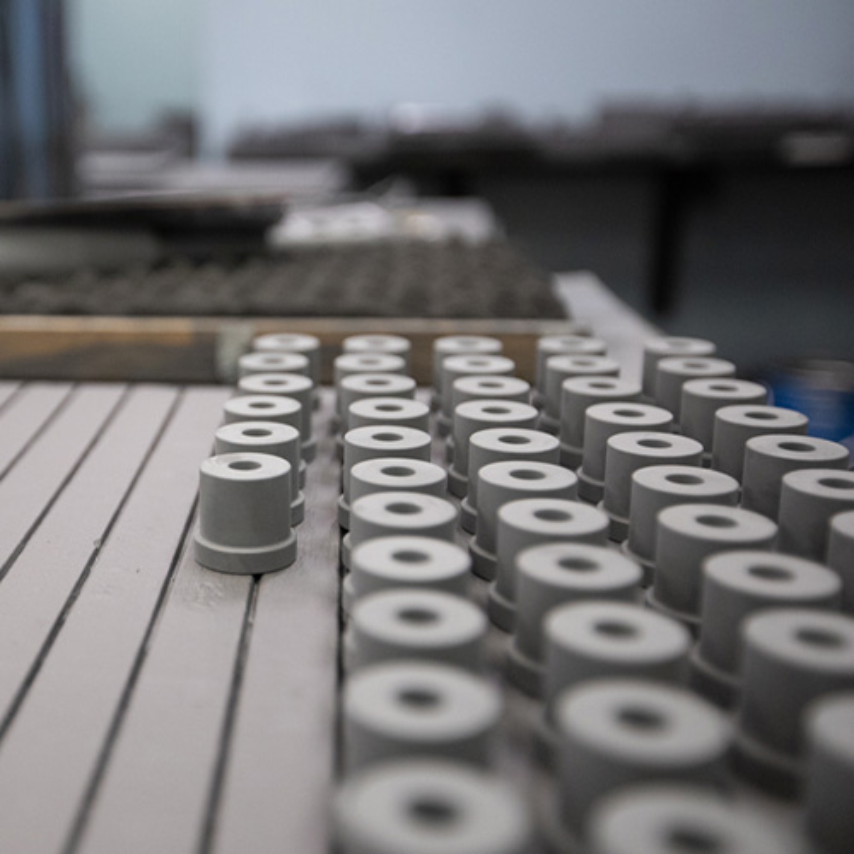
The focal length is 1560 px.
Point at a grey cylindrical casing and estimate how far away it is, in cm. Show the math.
Pixel: (634, 740)
Edges: (561, 754), (726, 725)
Size in pixels = √((726 − 561)² + (754 − 725)²) = 168 px
Real size ≈ 3.7 cm
Distance = focal length × real size / size in pixels = 1560 × 3.7 / 168 = 34.4 cm
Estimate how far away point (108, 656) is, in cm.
44.2
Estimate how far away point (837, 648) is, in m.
0.374
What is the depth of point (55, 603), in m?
0.476
